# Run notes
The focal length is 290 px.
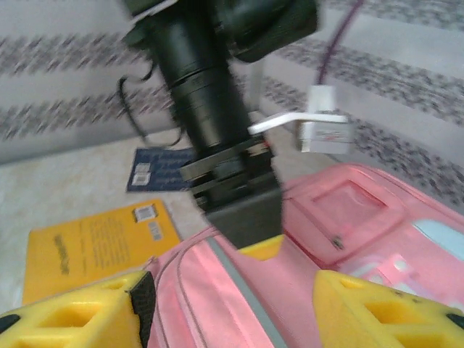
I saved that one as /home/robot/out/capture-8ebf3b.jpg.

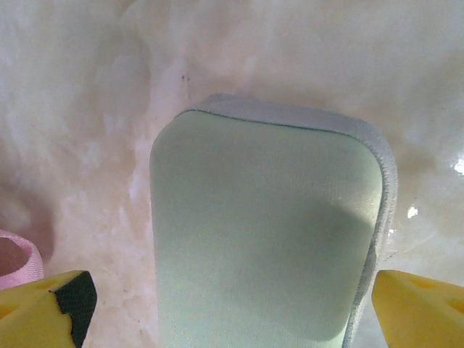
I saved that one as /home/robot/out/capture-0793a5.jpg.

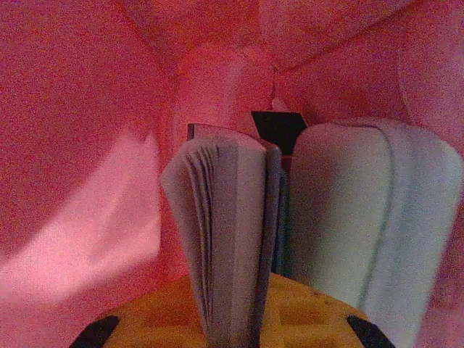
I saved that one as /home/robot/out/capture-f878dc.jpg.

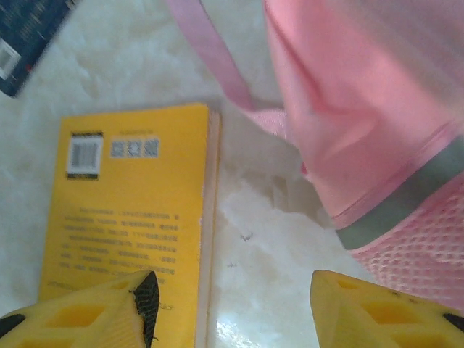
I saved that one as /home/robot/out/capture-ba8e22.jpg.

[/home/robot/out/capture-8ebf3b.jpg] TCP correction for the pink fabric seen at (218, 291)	1 cm left and 15 cm down
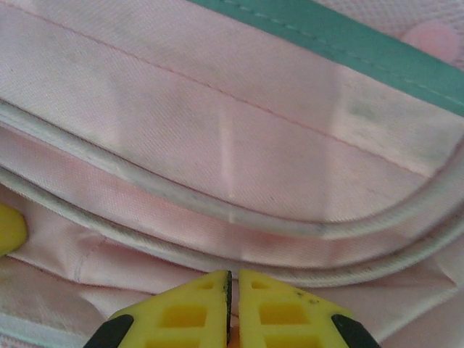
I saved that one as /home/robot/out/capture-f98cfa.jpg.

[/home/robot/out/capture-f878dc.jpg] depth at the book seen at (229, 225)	5 cm
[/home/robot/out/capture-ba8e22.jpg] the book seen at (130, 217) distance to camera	20 cm
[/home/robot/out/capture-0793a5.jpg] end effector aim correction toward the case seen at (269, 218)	1 cm right and 2 cm up
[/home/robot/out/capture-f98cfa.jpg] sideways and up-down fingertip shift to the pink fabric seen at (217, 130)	0 cm left and 5 cm up
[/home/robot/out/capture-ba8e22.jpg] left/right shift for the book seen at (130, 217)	7 cm left
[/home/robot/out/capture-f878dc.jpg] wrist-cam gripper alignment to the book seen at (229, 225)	0 cm left and 4 cm up
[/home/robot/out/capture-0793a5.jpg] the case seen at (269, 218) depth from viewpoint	10 cm
